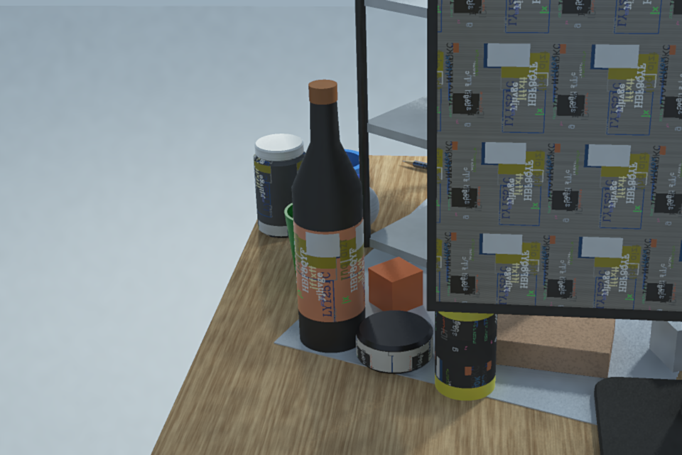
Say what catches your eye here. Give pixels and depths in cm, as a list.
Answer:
- can (394, 342): 122.3 cm
- bottle (328, 232): 120.9 cm

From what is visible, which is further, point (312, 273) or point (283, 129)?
point (283, 129)

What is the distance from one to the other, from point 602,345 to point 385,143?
119.43 inches

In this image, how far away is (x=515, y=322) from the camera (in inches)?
49.59

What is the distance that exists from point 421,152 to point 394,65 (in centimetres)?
104.0

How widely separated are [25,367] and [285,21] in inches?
126.76

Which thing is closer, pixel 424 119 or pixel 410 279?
pixel 410 279

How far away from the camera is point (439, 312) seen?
45.55 inches

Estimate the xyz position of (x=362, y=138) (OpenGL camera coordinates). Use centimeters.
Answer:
(2.7, 11.1, -144.0)

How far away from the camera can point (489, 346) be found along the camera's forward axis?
45.79 inches

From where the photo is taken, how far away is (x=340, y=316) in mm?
1255

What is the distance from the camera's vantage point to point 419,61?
200.64 inches

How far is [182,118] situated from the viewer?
4.527m

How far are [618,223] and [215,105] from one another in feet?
12.259

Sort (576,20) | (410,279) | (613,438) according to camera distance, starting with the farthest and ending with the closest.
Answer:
(410,279) → (613,438) → (576,20)

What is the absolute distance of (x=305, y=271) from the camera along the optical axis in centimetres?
124.1

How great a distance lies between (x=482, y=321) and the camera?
3.755 ft

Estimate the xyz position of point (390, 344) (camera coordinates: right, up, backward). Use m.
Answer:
(0.053, -0.125, -1.220)
